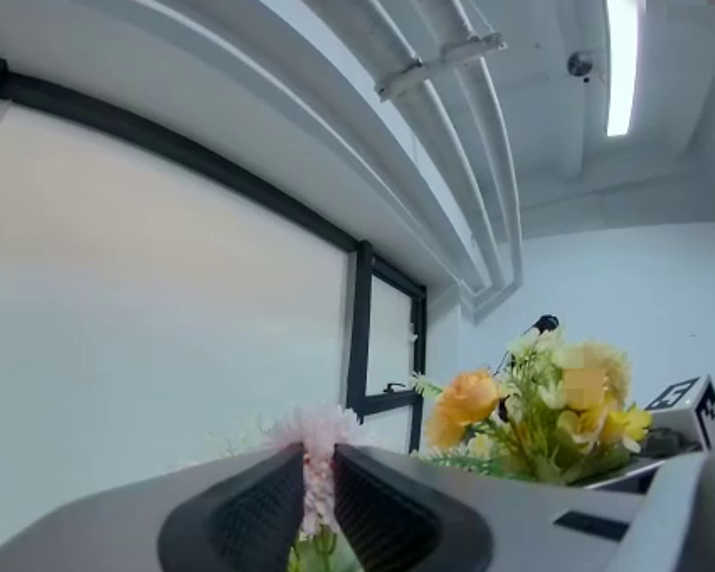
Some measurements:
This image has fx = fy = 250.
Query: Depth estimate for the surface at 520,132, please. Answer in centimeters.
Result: 227.8cm
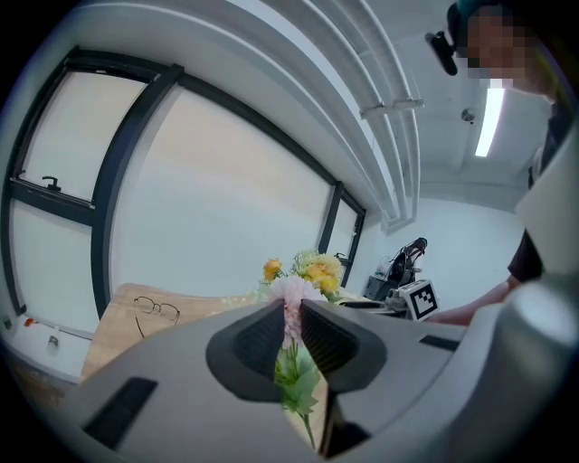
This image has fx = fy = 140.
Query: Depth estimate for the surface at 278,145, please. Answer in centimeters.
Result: 96.4cm
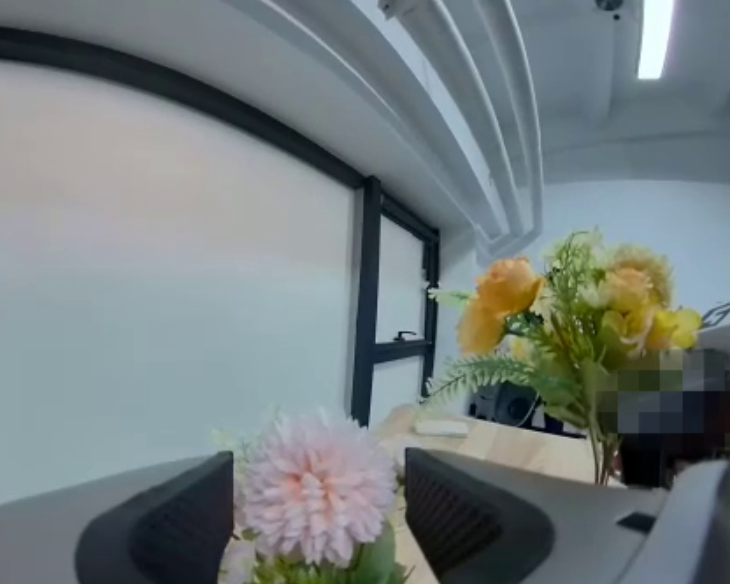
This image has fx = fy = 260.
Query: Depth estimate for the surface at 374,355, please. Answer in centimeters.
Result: 132.4cm
